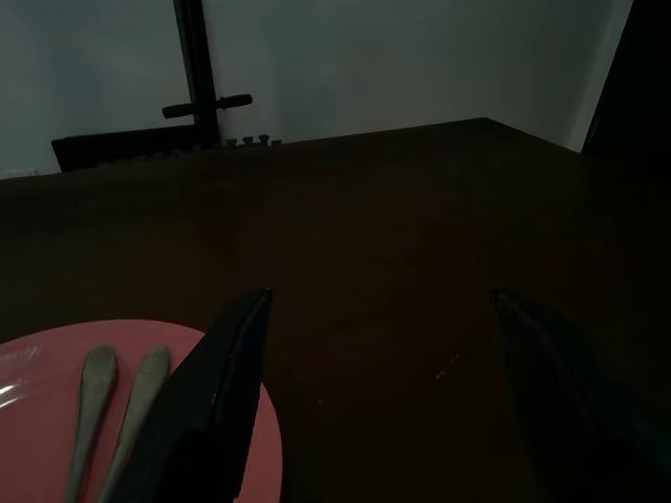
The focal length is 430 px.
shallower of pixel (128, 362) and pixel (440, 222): pixel (128, 362)
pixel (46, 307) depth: 0.303 meters
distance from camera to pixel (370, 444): 0.213 meters
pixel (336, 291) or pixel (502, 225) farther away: pixel (502, 225)
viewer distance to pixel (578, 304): 0.307 meters
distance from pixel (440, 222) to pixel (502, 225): 0.059 meters
